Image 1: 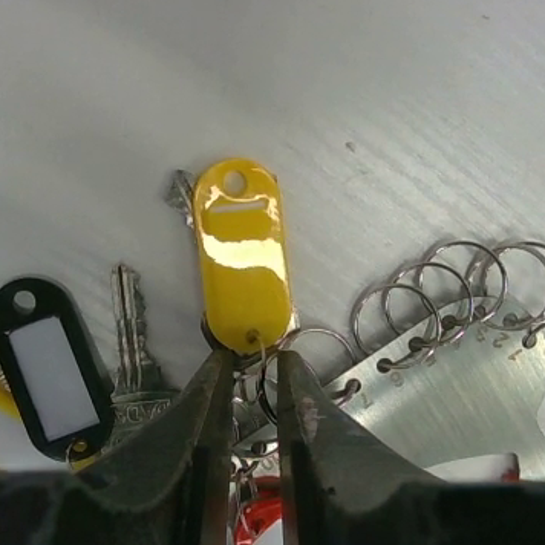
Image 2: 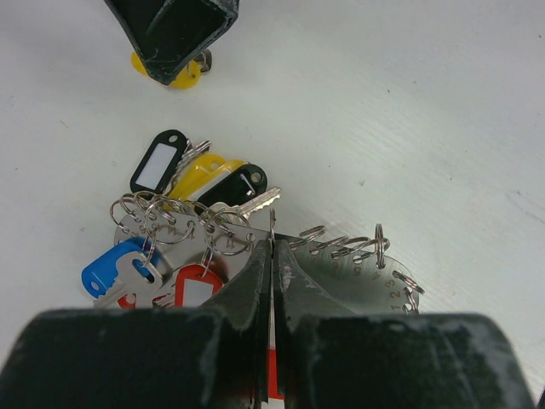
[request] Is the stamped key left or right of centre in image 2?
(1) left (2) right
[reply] 1
